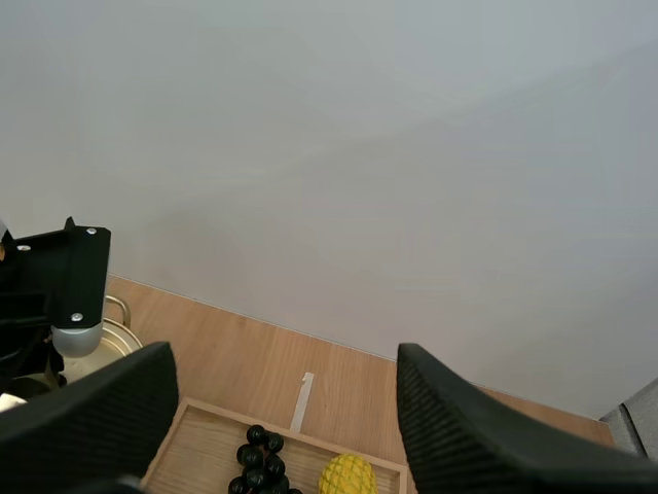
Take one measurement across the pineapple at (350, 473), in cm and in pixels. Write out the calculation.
Real span ~ 5.0 cm
Edge pixels: (322, 473), (373, 473)
Apparent span = 373 - 322 = 51 px
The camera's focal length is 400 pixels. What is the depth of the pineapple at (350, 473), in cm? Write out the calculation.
Distance = focal length * real span / apparent span = 400 * 5.0 / 51 = 39.2 cm
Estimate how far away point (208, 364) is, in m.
0.50
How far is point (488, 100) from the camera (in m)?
0.33
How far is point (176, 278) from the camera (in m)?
0.54
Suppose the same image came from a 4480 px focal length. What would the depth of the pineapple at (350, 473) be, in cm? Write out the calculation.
Distance = focal length * real span / apparent span = 4480 * 5.0 / 51 = 439.2 cm
